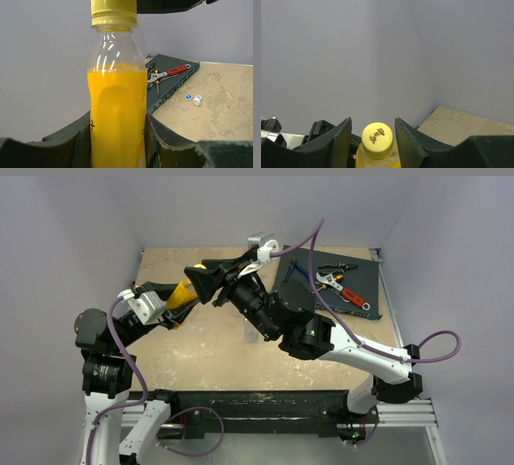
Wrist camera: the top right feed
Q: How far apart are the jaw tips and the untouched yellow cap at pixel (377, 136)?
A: 1.4cm
